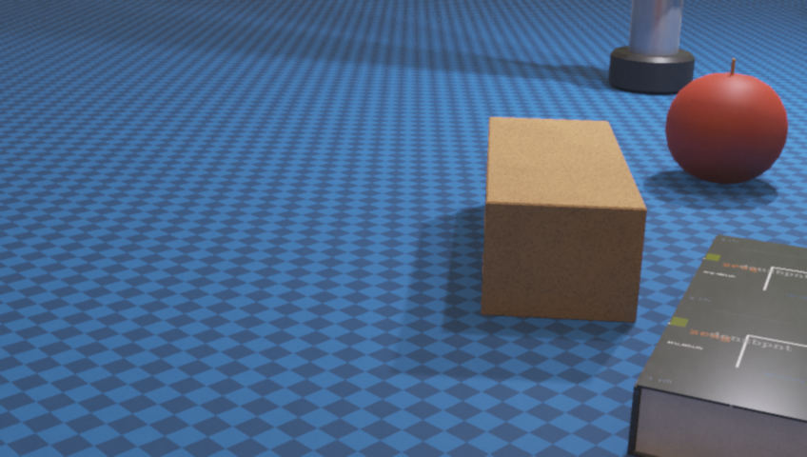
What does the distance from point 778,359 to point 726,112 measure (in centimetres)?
30.9

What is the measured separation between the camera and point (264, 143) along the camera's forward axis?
78.1 centimetres

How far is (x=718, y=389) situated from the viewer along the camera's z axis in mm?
360

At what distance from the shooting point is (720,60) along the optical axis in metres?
1.168

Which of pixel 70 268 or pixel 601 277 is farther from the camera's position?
pixel 70 268

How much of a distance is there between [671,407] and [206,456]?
163 mm

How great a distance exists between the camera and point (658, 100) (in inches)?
37.61

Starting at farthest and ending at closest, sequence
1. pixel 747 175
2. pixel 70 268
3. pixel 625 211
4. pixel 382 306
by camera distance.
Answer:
pixel 747 175 → pixel 70 268 → pixel 382 306 → pixel 625 211

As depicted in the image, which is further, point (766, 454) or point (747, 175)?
point (747, 175)

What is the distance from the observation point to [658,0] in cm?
96.3

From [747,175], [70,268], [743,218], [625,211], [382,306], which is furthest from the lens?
[747,175]

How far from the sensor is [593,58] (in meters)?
1.164

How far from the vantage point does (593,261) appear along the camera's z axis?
1.551 ft

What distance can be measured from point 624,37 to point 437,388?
0.986 metres

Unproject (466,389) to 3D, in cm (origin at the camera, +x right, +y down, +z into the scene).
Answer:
(2.5, 6.4, 41.7)

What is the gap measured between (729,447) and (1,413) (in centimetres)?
26.4

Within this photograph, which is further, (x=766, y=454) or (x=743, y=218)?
(x=743, y=218)

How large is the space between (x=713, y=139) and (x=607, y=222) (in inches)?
9.09

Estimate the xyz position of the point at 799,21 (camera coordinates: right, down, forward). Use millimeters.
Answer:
(566, -296, 1494)

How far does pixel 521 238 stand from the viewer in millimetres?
472

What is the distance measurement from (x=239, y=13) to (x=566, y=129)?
37.47 inches

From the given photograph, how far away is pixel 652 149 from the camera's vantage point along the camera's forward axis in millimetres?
786

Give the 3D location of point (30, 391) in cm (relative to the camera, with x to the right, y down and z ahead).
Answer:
(-14.5, 6.4, 40.8)
